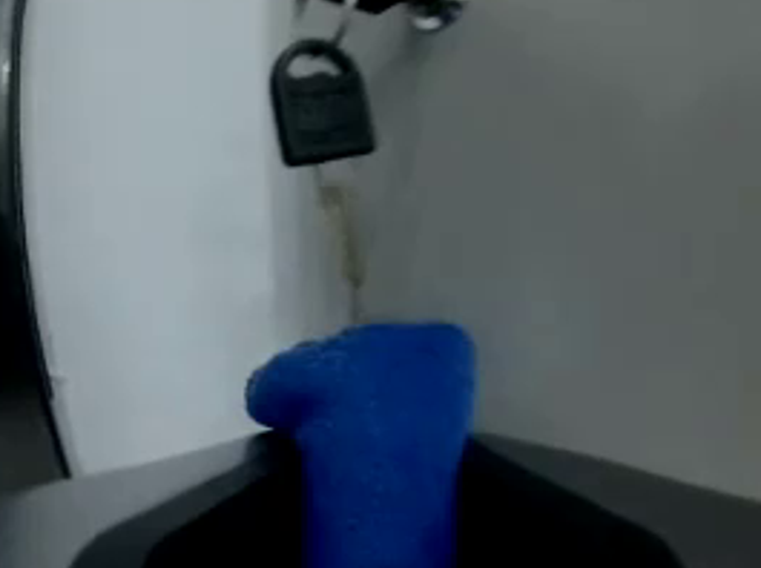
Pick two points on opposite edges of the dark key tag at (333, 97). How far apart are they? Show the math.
Physical span: about 1.9 cm
Edges: (274, 109), (367, 91)
Apparent span = sqrt((367 - 274)^2 + (109 - 91)^2) = 95 px
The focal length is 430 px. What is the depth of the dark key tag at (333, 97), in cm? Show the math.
Depth = focal length * physical span / apparent span = 430 * 1.9 / 95 = 8.6 cm
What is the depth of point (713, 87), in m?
0.061
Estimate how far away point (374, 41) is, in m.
0.120
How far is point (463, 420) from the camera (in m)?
0.084
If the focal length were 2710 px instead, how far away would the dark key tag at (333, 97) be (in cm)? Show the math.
Depth = focal length * physical span / apparent span = 2710 * 1.9 / 95 = 54.2 cm
